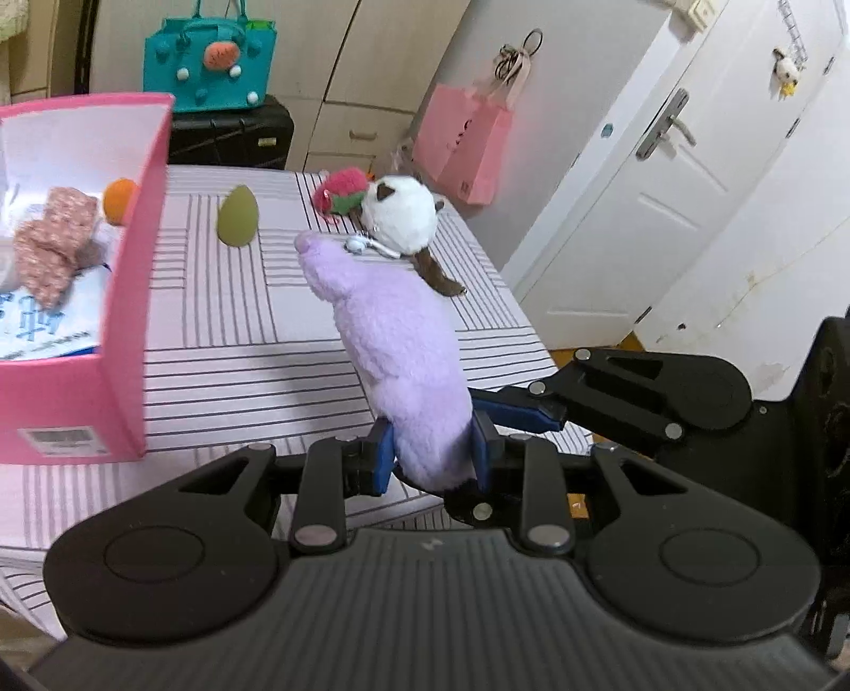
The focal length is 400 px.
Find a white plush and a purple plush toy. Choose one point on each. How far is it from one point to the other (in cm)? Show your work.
White plush: pixel (399, 218), depth ~ 36.7 cm
Purple plush toy: pixel (404, 346), depth ~ 14.4 cm
Difference in the image plane ~ 11.2 cm
Depth difference = 36.7 - 14.4 = 22.3 cm
Total distance = sqrt(difference in the image plane**2 + depth difference**2) = sqrt(11.2**2 + 22.3**2) = 25.0 cm
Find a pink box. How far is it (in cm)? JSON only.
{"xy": [128, 298], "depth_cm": 16.1}
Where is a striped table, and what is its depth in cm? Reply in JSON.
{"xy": [229, 340], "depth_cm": 25.7}
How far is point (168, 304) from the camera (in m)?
0.25
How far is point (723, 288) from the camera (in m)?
1.25
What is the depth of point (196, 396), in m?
0.22
